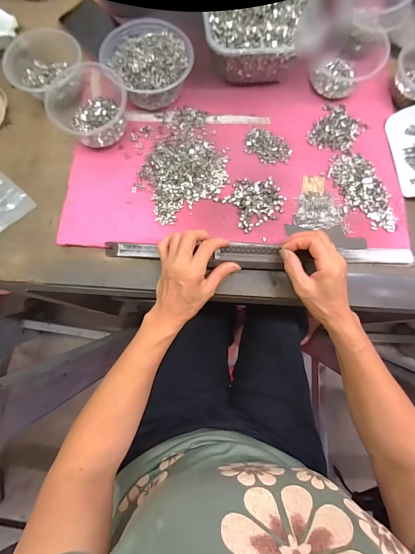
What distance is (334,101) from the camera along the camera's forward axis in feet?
1.50

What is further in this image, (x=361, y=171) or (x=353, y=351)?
(x=361, y=171)

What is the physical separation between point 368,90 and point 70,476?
0.69 meters

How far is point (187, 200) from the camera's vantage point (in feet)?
1.38

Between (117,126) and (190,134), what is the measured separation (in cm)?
11.2

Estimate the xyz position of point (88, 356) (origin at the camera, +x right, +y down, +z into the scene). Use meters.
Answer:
(-0.293, 0.195, 0.672)

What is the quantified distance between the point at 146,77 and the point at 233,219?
0.24 metres

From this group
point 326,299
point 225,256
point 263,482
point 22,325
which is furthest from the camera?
point 22,325

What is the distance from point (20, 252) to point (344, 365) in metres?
0.48

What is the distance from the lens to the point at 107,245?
1.318 ft

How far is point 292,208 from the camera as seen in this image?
42.2 centimetres

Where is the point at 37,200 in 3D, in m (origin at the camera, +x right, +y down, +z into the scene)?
(-0.261, -0.117, 0.422)

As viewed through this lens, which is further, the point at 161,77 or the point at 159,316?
the point at 161,77

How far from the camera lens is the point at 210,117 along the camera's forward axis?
455mm

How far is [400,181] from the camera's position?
0.44 meters

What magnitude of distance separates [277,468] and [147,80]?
0.54m

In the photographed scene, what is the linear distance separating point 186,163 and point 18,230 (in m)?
0.27

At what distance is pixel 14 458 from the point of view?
963mm

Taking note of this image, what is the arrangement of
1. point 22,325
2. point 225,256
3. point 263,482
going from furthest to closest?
point 22,325 → point 225,256 → point 263,482

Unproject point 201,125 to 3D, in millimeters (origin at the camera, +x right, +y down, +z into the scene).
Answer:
(-10, -249, 451)

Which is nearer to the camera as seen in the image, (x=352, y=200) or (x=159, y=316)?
(x=159, y=316)

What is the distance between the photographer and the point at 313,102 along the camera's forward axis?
46.3cm

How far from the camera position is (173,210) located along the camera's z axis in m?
0.42
